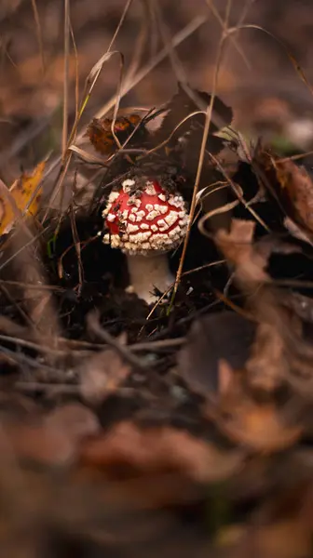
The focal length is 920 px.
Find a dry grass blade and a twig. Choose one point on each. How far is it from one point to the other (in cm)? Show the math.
Dry grass blade: at (142, 75), depth ≈ 51.1 cm
Twig: at (113, 341), depth ≈ 37.5 cm
Offset across the image ≈ 13.9 cm
Depth offset = 51.1 - 37.5 = 13.6 cm
Total distance = √(offset across the image² + depth offset²) = √(13.9² + 13.6²) = 19.4 cm
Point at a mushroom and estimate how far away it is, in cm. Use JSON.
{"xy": [145, 232], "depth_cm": 49.8}
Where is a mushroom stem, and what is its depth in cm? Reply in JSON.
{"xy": [149, 274], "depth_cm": 53.4}
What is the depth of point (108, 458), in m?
0.332
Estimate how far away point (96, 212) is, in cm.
51.4
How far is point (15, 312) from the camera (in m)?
0.452
